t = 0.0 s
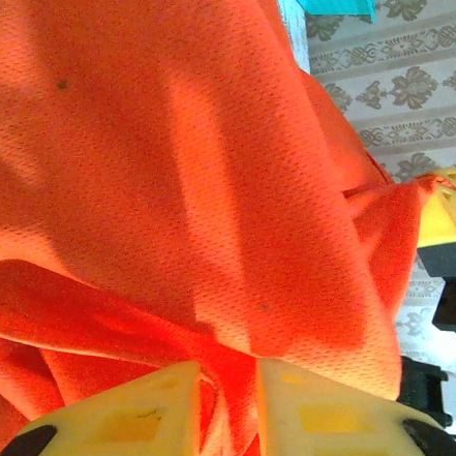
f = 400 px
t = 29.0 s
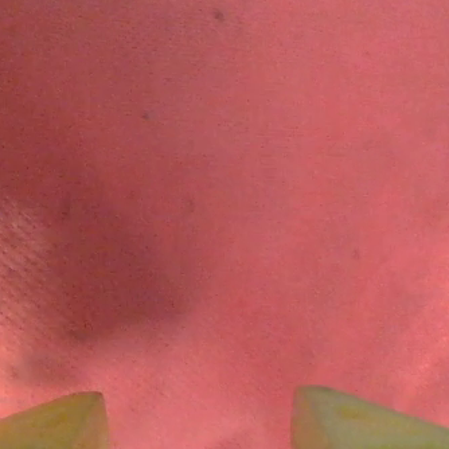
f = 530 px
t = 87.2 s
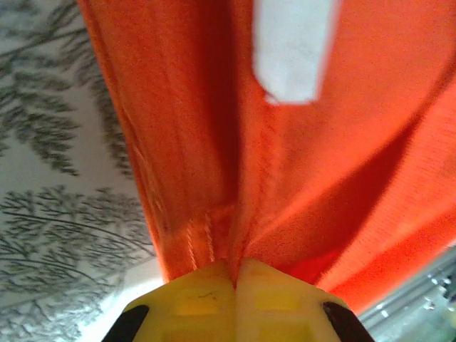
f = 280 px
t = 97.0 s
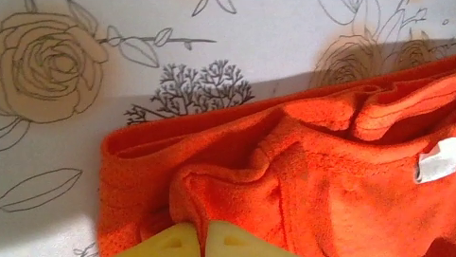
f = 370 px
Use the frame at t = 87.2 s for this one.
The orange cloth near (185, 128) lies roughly 53 millimeters from the fingertips.
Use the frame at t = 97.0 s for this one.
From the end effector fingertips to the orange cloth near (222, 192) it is 16 millimeters.
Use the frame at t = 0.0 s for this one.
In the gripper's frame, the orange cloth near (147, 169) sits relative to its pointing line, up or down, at 40 millimeters up.
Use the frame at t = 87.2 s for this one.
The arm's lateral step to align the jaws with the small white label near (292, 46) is 13 millimeters to the right.
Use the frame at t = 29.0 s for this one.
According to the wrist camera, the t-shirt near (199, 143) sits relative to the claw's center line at 31 millimeters up.
